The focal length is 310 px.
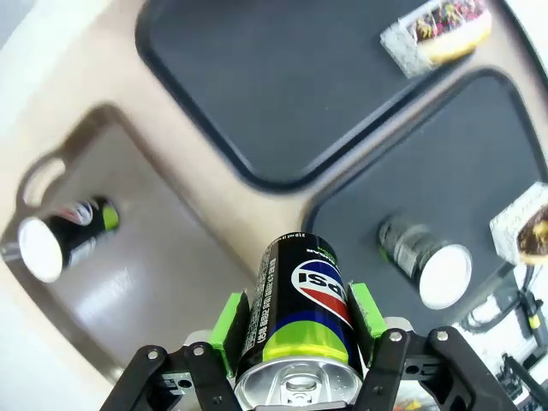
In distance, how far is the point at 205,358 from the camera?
9.1 centimetres

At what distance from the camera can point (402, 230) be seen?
28.8cm

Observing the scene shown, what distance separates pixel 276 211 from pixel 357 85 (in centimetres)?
15.8

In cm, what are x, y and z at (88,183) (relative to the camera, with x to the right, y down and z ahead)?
(-21.8, -4.3, 30.5)

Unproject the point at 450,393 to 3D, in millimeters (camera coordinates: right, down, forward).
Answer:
(54, 55, 78)

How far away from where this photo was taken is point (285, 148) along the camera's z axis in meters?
0.307

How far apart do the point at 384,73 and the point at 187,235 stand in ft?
0.902

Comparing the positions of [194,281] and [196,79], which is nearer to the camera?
[196,79]

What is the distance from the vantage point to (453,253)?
224 millimetres

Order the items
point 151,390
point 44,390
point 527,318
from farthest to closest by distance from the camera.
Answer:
1. point 527,318
2. point 44,390
3. point 151,390

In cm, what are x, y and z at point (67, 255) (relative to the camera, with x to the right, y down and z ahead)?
(-17.7, 2.8, 21.4)

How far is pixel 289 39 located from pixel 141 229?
0.258 meters

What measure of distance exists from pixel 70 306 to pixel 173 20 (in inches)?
15.11

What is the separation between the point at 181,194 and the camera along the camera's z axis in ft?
1.036

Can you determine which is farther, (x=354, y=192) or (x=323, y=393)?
(x=354, y=192)

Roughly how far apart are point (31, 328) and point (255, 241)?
1.326ft

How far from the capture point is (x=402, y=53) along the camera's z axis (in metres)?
0.262

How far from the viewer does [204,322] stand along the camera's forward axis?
14.16 inches

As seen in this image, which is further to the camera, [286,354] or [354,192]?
[354,192]

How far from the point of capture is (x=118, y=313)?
0.353m

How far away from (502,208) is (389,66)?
238 millimetres

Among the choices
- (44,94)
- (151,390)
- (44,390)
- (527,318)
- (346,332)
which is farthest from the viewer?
(527,318)

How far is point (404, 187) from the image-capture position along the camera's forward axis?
325 mm
